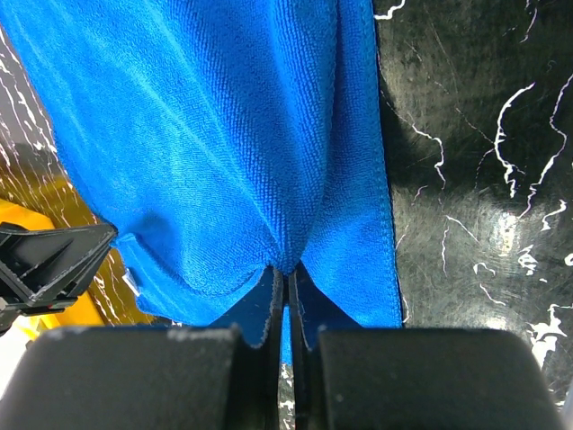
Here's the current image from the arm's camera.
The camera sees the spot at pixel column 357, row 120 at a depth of 14.8 cm.
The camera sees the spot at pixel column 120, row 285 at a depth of 40.3 cm.
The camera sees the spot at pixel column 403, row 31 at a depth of 12.5 cm.
